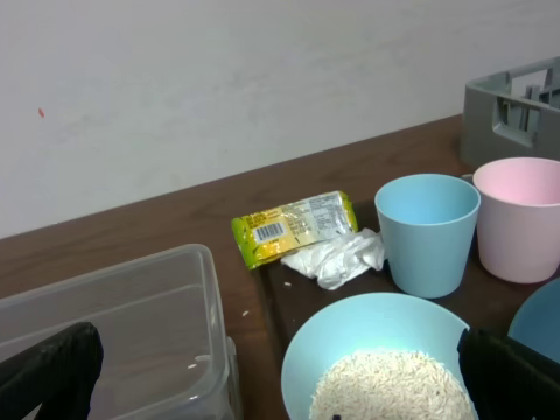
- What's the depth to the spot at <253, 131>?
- I'd estimate 59.1 cm.
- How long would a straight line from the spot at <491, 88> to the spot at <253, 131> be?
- ~33.4 cm
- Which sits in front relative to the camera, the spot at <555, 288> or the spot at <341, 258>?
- Going with the spot at <555, 288>.
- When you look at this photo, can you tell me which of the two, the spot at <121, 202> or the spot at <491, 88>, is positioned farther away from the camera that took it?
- The spot at <121, 202>.
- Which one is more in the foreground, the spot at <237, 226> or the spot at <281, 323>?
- I'd say the spot at <281, 323>.
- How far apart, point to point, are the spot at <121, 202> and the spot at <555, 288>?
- Just about 56.3 cm.
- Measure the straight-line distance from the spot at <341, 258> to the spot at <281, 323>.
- Somewhere around 8.3 cm.
